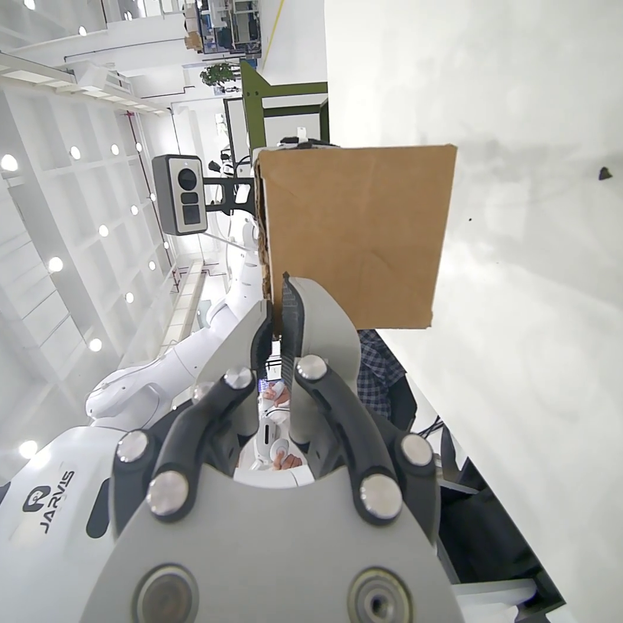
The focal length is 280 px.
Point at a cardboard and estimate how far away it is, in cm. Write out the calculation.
Location: (356, 221)
Edges: (355, 148), (360, 328)
Size in the image = sqrt((360 - 355)**2 + (328 - 148)**2) = 180 px
True size ~ 8.6 cm
Distance from the camera = focal length * true size / size in the image = 280 * 8.6 / 180 = 13.4 cm
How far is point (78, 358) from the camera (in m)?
4.089
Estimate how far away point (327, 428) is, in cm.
8.2
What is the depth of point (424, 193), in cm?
12.6
